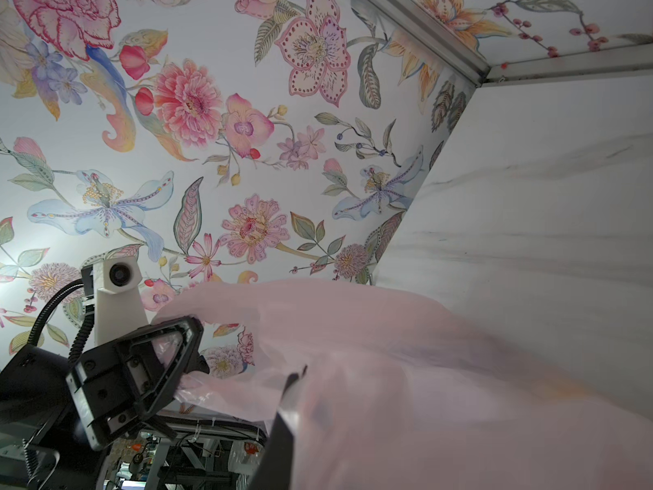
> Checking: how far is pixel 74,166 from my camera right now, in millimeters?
Seen from the camera, pixel 74,166 lies at a depth of 446 millimeters.
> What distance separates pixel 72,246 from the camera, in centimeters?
The z-distance from the camera to pixel 72,246 is 49.8 centimeters.
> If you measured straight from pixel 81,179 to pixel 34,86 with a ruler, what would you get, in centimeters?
The real-world distance between pixel 81,179 and pixel 34,86 is approximately 14.4 centimeters.
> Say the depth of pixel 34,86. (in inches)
Pixel 34,86 sits 15.2 inches from the camera.
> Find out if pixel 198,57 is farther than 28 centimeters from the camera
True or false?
True
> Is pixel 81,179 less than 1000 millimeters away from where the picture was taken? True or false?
True
